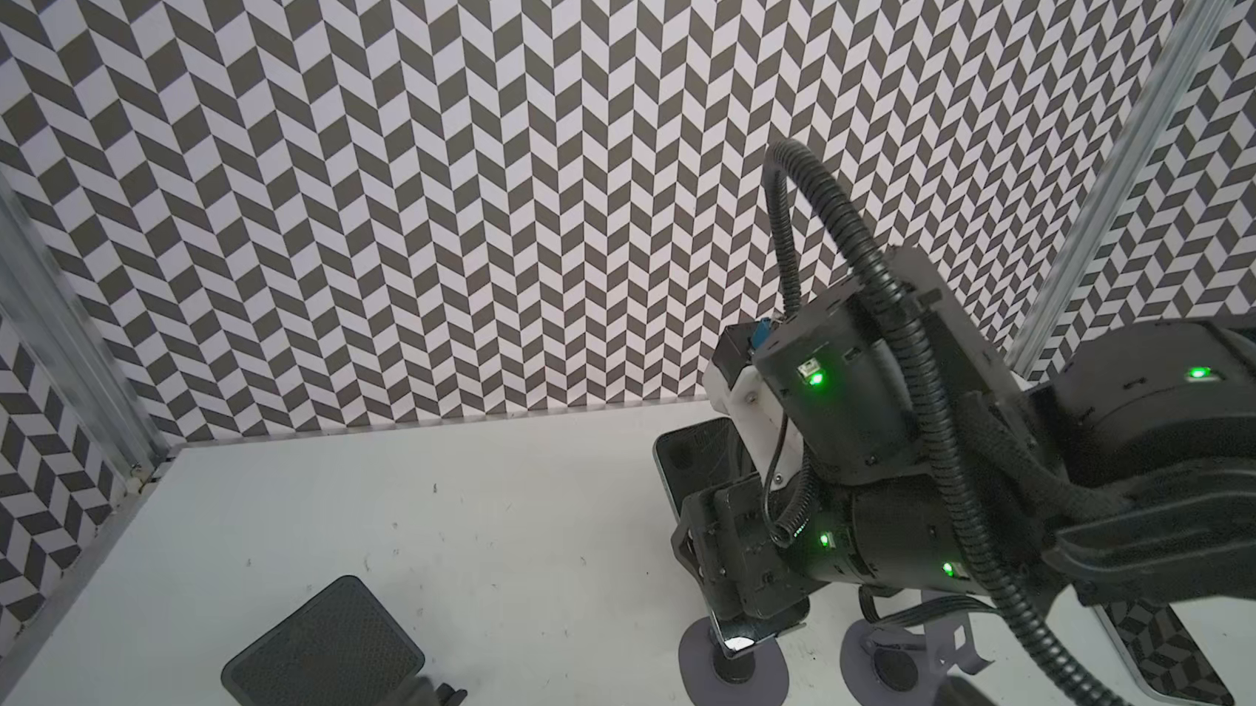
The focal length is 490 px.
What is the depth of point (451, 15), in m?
0.408
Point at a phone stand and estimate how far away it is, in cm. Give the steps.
Location: (757, 693)
Edges: (677, 657), (787, 695)
Size in pixels = √((787 - 677)² + (695 - 657)²) = 116 px
True size ≈ 8.4 cm
Distance from the camera = focal length × true size / size in pixels = 490 × 8.4 / 116 = 35.5 cm
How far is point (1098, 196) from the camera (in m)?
0.702
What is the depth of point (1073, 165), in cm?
66.6
